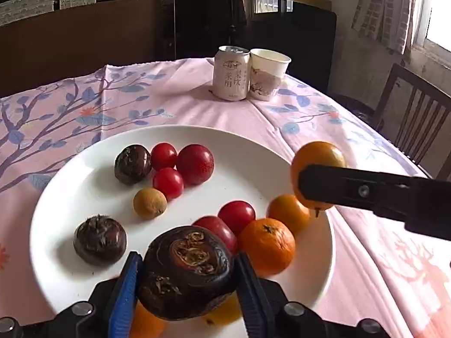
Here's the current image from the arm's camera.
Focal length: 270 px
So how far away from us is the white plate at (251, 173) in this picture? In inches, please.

The camera sees the white plate at (251, 173) at a depth of 11.2 inches.

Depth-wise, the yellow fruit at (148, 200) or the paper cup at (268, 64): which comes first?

The nearer to the camera, of the yellow fruit at (148, 200) and the paper cup at (268, 64), is the yellow fruit.

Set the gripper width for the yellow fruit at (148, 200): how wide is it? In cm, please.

From the image, the width of the yellow fruit at (148, 200) is estimated at 2.9 centimeters.

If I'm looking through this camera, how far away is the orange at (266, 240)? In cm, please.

From where the picture was taken, the orange at (266, 240) is about 18.4 centimeters away.

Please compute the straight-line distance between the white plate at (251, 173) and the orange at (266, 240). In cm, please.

The white plate at (251, 173) and the orange at (266, 240) are 11.5 centimeters apart.

